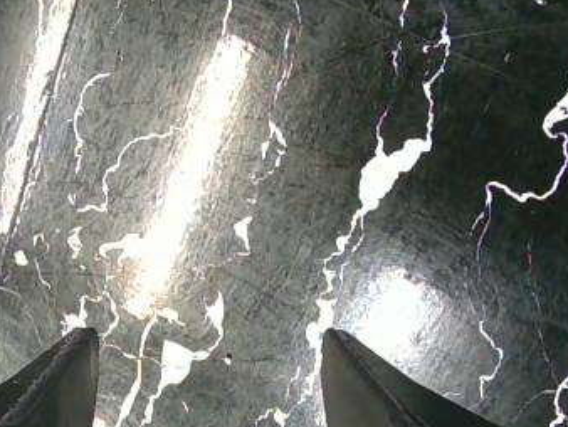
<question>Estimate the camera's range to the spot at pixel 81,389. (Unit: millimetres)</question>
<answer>127</answer>
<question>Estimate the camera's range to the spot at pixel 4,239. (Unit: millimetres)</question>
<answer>268</answer>
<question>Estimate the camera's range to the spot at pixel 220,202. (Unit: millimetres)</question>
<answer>233</answer>
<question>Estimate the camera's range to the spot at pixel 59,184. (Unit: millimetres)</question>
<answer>253</answer>
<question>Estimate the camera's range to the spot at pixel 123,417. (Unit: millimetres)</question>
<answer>266</answer>
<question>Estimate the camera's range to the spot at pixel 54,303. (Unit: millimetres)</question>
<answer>266</answer>
